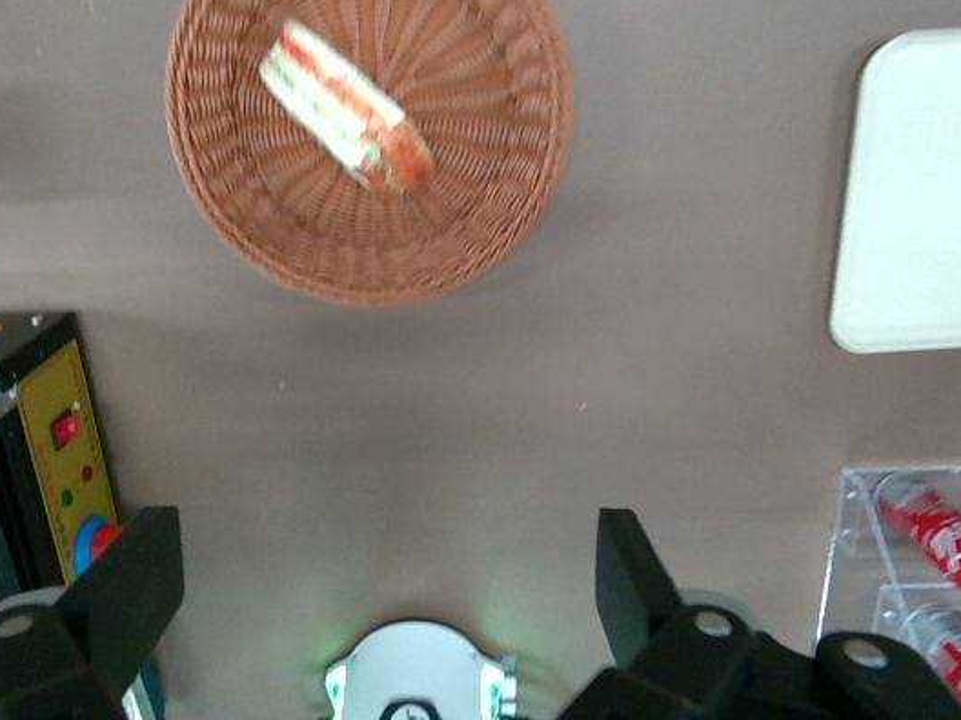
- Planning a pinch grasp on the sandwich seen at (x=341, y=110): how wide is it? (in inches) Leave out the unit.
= 2.1
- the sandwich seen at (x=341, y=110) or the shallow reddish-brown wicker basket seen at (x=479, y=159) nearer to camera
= sandwich
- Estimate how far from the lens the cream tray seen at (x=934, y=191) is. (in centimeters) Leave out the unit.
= 58.2
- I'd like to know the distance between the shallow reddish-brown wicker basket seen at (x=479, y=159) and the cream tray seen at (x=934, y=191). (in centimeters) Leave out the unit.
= 38.0
